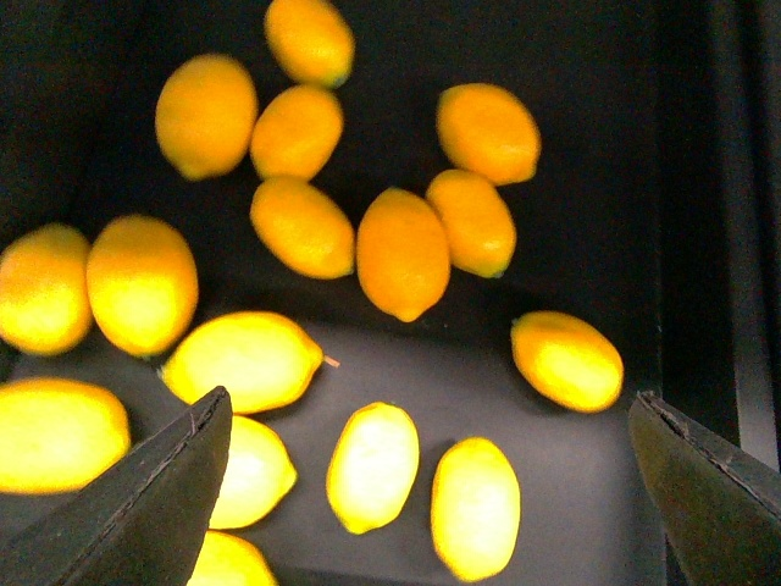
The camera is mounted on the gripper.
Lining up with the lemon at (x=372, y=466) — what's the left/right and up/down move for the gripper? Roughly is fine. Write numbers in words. Left by nineteen millimetres, then down by one hundred forty-nine millimetres
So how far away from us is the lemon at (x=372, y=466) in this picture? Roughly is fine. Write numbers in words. Two hundred seventy-four millimetres
